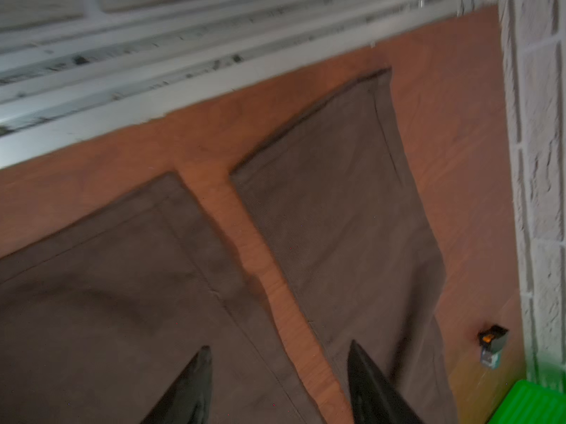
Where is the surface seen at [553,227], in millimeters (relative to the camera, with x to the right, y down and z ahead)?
(501, 27, 443)

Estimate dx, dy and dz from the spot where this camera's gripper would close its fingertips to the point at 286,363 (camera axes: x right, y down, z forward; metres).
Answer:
(0.006, 0.104, 0.167)

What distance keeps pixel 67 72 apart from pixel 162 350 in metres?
0.23

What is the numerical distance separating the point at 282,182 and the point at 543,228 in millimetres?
543

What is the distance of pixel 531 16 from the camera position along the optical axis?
362 millimetres

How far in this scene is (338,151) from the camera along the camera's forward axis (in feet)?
0.89

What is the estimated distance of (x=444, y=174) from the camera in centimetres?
36.2

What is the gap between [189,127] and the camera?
20.2 cm

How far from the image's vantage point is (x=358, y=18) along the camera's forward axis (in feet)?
0.98

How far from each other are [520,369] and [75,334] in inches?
34.05

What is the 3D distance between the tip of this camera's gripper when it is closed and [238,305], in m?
0.15

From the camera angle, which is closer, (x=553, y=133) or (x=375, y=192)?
(x=375, y=192)

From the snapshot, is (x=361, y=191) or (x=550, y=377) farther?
(x=550, y=377)

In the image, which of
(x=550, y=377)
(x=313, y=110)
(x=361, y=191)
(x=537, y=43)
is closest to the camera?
(x=313, y=110)

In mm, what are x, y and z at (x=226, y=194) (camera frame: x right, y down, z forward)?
(-52, -15, 219)

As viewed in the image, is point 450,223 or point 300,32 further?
point 450,223

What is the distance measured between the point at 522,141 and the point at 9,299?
2.248 feet

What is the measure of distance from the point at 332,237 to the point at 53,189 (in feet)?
0.81

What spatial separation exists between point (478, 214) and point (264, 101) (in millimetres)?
418

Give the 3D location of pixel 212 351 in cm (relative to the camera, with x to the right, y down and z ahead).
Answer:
(-6.7, 12.4, 22.1)

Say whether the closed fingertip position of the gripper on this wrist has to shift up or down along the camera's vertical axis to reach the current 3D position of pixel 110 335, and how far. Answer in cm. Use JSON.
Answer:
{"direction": "down", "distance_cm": 3.7}

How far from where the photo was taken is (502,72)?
0.41m

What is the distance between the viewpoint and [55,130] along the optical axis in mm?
178

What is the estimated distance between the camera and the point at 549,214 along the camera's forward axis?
0.44 m

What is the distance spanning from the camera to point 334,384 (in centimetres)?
29.5

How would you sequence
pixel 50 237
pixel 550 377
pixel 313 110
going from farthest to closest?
pixel 550 377
pixel 313 110
pixel 50 237

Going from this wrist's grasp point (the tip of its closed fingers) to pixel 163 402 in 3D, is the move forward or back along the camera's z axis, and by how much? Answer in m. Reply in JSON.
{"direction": "back", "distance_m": 0.028}
